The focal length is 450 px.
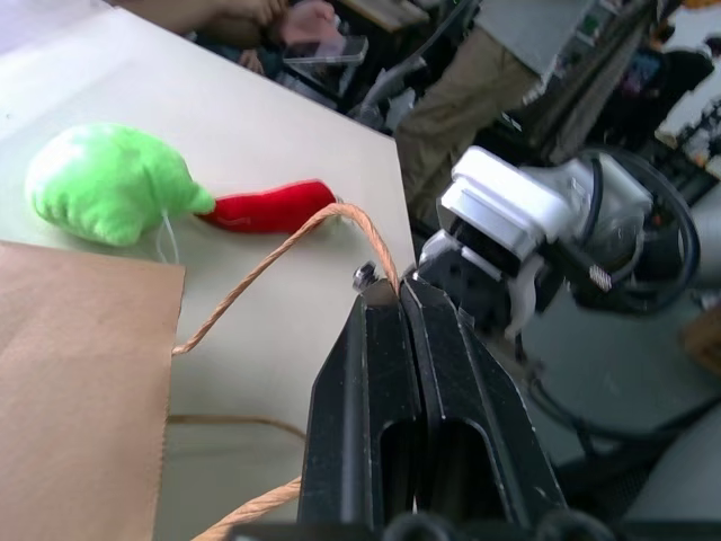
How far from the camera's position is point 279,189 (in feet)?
1.100

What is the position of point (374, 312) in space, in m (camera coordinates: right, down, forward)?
(0.002, 0.007, 0.076)

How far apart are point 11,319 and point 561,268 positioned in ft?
0.727

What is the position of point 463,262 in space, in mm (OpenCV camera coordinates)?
(48, -5, 210)

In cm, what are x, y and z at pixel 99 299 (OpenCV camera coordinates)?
(-9.3, 0.9, 15.6)

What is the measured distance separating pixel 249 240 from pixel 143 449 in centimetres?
21.1

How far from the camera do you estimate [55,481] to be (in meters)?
0.115

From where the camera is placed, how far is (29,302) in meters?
0.144

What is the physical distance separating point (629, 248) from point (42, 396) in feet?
0.984

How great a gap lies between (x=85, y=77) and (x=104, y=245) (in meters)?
0.211

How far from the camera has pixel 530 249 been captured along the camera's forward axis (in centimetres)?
18.7

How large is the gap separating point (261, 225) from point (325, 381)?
0.267 meters

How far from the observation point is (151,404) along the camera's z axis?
0.459 feet

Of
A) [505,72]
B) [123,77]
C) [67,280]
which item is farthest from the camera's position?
[505,72]

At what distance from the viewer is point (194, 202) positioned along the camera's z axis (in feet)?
0.896

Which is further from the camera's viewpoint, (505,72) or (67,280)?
(505,72)

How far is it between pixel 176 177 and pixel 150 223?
0.032 m

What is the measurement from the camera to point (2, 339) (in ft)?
0.436

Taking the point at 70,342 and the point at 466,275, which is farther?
the point at 466,275

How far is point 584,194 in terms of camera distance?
0.881 feet

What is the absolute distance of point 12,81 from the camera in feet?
1.080

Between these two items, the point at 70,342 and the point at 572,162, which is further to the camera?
the point at 572,162

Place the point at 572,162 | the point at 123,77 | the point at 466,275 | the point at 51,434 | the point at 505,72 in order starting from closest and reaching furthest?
the point at 51,434, the point at 466,275, the point at 572,162, the point at 123,77, the point at 505,72
